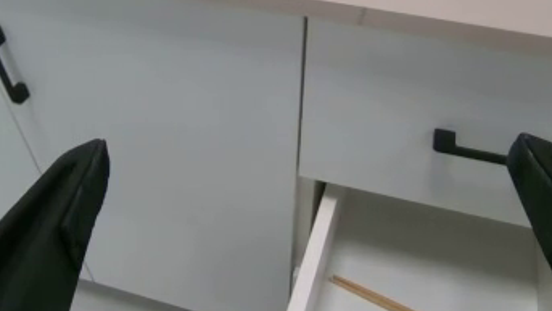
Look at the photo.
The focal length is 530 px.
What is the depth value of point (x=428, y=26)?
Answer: 17.0 inches
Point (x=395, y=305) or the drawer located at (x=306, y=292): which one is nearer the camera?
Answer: the drawer located at (x=306, y=292)
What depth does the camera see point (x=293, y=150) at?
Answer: 23.4 inches
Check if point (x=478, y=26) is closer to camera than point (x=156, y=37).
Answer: yes
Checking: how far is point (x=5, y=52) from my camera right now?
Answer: 24.5 inches
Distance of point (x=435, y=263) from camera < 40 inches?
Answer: yes
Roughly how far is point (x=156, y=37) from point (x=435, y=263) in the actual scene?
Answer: 18.9 inches
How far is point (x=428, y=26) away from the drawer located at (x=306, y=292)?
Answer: 11.6 inches
